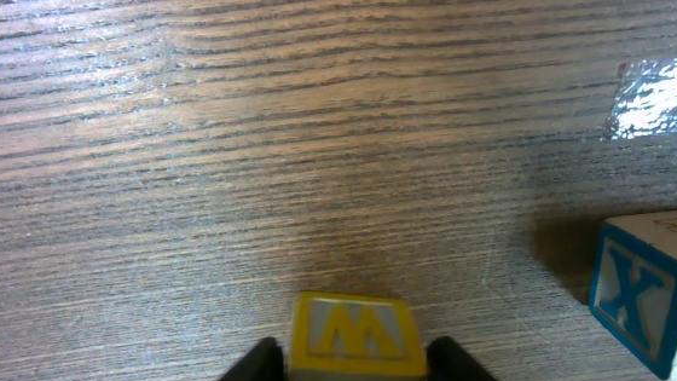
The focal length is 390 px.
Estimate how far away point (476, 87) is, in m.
0.092
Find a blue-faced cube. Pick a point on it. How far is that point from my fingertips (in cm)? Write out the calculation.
Where the fingertips would meet: pixel (357, 357), depth ≈ 9.5 cm
Blue-faced cube: pixel (667, 302), depth ≈ 8.7 cm
Ahead = object depth - fingertip depth = 8.7 - 9.5 = -0.8 cm
Right of the fingertips ≈ 6.9 cm
Down from the fingertips ≈ -1.5 cm
Straight-line distance = √(ahead² + right² + down²) = √((-0.8)² + 6.9² + (-1.5)²) = 7.1 cm
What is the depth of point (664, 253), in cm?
8.6
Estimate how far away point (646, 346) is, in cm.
9.4
